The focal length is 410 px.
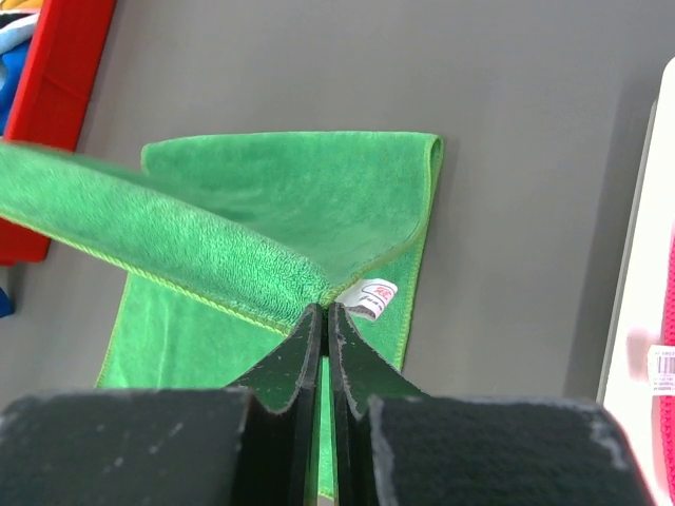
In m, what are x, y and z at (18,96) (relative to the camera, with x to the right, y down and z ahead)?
(-0.333, -0.167, 0.426)

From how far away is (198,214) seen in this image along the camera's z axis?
0.604ft

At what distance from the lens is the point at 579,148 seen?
27.8 centimetres

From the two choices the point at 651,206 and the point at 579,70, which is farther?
the point at 579,70

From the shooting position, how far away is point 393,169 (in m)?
0.321

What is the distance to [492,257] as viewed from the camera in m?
0.287

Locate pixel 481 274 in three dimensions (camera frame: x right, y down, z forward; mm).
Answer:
(100, 13, 287)

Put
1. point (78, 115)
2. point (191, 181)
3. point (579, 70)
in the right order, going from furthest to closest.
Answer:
point (78, 115)
point (191, 181)
point (579, 70)

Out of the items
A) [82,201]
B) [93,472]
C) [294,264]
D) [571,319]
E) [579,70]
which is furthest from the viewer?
[579,70]

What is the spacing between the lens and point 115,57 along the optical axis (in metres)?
0.504

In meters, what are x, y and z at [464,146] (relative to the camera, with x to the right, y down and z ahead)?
(0.096, -0.083, 0.310)

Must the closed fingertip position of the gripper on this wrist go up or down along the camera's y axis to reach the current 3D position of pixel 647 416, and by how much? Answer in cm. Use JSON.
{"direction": "down", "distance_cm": 6.5}

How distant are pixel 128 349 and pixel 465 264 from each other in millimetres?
324

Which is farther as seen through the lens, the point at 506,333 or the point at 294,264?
the point at 506,333

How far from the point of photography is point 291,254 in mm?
164

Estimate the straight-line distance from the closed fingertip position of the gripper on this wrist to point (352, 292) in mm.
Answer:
16

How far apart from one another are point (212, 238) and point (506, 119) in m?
0.236

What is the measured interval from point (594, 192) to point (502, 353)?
122 millimetres

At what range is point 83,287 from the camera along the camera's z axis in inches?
17.53

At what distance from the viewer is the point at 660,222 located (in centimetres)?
21.8

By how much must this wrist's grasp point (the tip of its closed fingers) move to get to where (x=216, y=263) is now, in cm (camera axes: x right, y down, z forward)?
(-4.7, -1.7, 2.5)

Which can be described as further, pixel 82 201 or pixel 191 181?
pixel 191 181

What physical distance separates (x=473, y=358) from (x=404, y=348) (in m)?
0.047

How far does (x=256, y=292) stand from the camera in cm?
16.5

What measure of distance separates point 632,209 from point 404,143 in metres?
0.157

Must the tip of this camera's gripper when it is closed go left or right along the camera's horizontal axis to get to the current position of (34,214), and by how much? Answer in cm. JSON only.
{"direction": "left", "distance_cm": 15.3}

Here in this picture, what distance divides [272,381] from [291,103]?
34.6 cm
